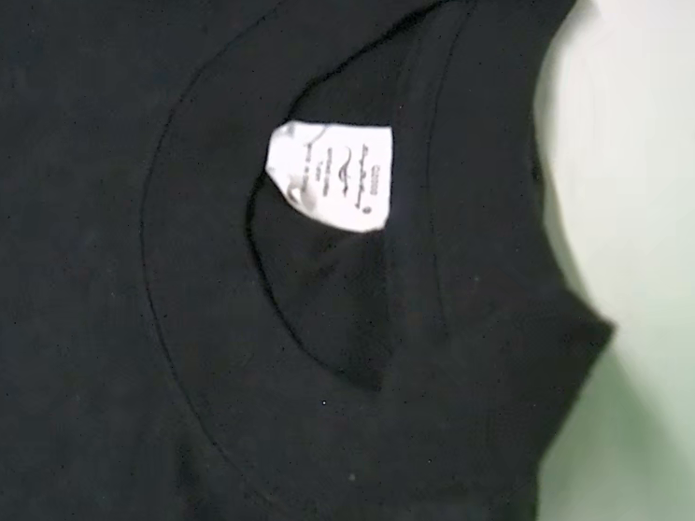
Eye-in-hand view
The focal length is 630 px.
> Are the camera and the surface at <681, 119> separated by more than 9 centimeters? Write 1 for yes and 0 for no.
1
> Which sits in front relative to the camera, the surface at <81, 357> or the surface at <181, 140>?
the surface at <81, 357>
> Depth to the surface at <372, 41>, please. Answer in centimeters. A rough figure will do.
18 centimeters
